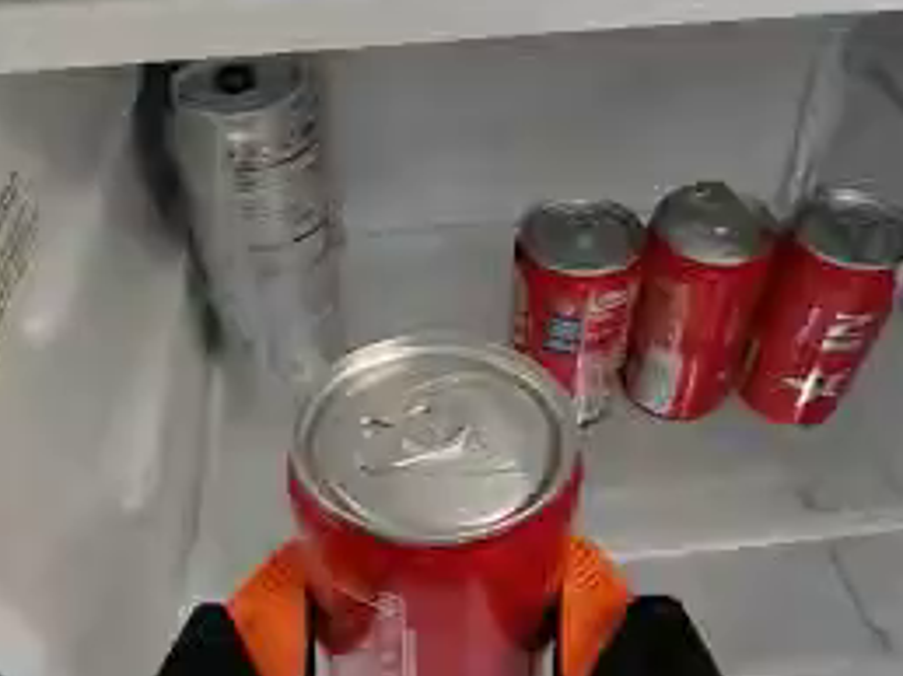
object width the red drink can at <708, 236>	4.7 centimeters
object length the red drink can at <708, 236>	11.2 centimeters
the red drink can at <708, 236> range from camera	35.6 centimeters
